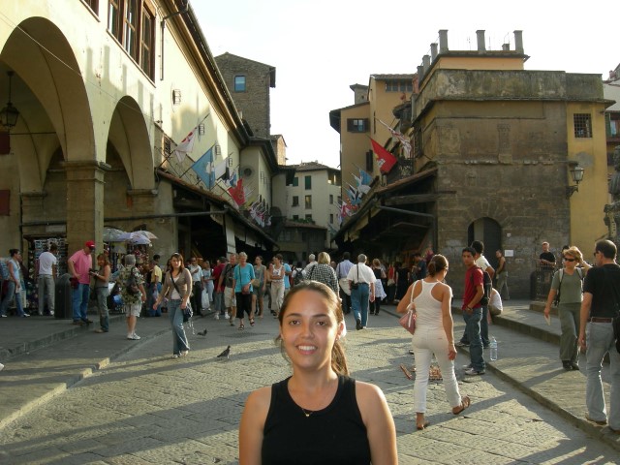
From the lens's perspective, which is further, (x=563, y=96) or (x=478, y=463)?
(x=563, y=96)

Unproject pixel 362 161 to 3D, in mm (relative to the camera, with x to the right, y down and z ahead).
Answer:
(4347, -5862, 54250)

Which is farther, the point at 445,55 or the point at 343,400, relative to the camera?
the point at 445,55

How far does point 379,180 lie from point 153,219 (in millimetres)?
21361

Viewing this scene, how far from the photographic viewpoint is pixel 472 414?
630 centimetres

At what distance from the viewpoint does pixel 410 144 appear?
2680 centimetres

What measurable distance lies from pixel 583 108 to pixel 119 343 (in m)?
19.3

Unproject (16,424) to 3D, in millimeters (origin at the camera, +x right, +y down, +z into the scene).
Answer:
(-2597, 1704, 5840)

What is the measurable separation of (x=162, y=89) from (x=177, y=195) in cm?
356

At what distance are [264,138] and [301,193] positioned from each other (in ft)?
81.9

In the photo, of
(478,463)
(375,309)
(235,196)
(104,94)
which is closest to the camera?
(478,463)

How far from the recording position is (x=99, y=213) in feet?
50.1

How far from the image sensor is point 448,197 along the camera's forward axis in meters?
22.8

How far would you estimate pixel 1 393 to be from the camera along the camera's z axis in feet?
22.4

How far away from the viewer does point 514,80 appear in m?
23.3

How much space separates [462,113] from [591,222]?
239 inches

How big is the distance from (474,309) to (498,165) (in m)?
15.8

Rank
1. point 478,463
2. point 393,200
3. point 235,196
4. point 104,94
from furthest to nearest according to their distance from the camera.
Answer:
point 235,196
point 393,200
point 104,94
point 478,463

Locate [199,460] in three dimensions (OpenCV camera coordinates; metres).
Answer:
(-0.80, 1.65, 4.76)

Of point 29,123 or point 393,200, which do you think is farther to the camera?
point 393,200

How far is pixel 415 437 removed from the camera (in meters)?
5.47

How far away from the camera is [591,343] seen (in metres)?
5.73

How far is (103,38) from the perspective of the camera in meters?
15.7
